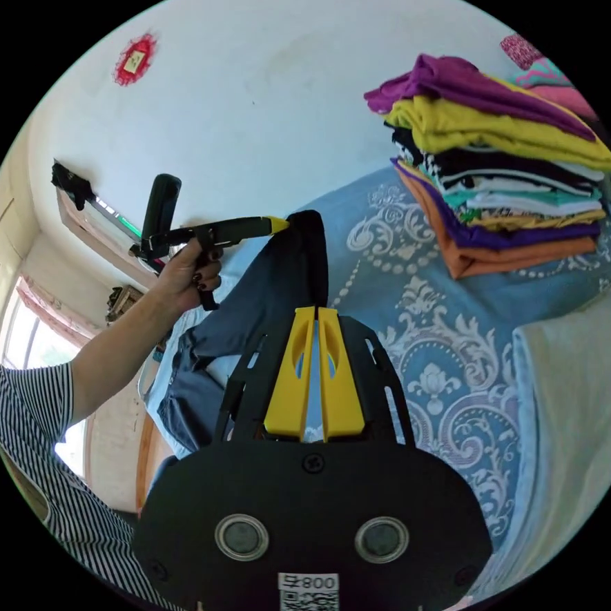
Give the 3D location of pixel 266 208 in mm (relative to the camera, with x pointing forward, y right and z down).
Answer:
(703, -155, -376)

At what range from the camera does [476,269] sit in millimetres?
192

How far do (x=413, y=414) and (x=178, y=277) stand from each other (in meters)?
0.32

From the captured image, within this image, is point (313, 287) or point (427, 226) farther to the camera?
point (427, 226)

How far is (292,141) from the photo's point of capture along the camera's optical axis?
1.540 ft

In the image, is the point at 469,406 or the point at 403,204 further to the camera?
the point at 403,204

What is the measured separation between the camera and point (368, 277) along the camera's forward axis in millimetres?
317

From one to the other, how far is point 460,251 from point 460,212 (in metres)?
0.05

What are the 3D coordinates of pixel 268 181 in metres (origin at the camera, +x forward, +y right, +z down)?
(0.600, -0.134, -0.434)

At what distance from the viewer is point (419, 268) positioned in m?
0.26

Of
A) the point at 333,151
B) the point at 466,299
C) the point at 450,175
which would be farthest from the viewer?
the point at 333,151

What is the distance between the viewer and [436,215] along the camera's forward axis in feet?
0.73

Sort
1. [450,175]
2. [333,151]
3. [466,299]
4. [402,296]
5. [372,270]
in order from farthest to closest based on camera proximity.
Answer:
[333,151]
[372,270]
[402,296]
[466,299]
[450,175]

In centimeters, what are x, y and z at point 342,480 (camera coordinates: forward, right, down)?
(3.8, 0.9, 4.6)

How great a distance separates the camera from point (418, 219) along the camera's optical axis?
1.020ft

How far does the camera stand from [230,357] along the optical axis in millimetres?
468

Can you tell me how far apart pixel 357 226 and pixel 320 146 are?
1.014 ft

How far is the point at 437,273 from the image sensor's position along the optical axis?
239mm

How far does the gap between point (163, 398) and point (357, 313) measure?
84.8cm

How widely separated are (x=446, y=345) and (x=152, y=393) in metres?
1.24

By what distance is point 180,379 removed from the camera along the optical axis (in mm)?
587

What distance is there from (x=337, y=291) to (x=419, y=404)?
22.9 cm

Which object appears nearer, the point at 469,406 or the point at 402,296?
the point at 469,406
